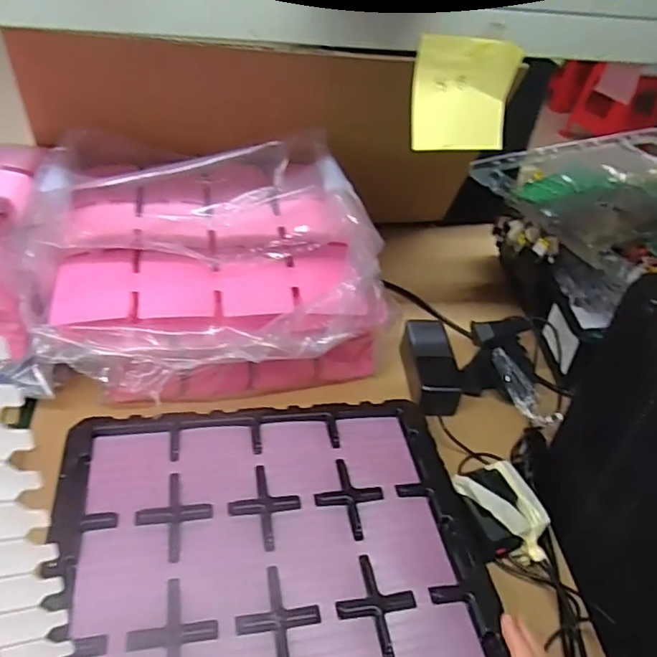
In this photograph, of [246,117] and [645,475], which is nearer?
[645,475]

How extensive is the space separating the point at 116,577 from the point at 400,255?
668 mm

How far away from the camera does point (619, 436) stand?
1.629ft

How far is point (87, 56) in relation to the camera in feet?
2.31

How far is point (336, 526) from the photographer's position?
53.1 cm

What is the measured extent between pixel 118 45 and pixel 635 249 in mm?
693

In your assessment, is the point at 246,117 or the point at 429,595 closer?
the point at 429,595

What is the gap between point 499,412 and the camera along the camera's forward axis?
70.2cm

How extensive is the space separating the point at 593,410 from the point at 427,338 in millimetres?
258

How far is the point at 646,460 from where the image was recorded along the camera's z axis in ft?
1.52

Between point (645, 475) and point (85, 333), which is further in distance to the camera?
point (85, 333)

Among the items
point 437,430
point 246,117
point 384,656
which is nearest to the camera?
point 384,656

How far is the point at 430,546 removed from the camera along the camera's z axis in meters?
0.53

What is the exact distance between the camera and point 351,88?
0.91 metres

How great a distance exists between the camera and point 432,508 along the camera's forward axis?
55.3 centimetres

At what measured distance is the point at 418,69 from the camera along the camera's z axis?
40.1 cm

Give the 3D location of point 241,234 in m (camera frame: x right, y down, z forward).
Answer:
(-0.098, -0.106, 0.645)

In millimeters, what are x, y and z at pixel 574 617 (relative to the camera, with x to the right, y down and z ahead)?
(217, 256, 505)

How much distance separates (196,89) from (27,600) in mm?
762

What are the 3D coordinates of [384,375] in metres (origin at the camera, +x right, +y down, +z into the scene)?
(0.074, 0.061, 0.749)

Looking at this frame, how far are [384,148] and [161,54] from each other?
0.38 metres

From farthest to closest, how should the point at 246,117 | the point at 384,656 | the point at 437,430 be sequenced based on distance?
1. the point at 246,117
2. the point at 437,430
3. the point at 384,656

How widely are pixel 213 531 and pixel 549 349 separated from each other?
0.50m
